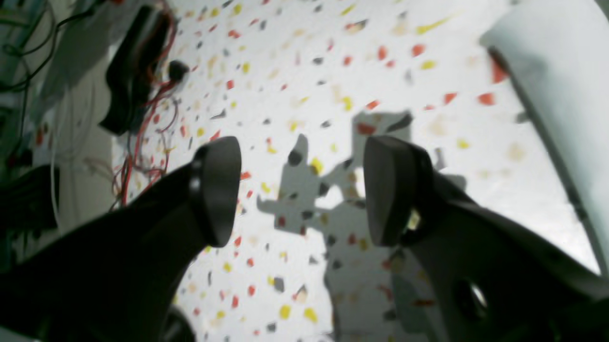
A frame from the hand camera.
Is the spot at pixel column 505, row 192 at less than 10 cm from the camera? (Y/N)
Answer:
N
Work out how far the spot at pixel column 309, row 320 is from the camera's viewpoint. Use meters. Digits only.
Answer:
0.201
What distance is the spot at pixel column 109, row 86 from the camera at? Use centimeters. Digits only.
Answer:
34.4
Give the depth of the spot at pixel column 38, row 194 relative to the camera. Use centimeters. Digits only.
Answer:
50.0
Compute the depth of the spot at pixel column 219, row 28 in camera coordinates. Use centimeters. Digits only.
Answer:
29.7
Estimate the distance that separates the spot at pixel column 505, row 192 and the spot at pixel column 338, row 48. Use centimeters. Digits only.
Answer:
15.6
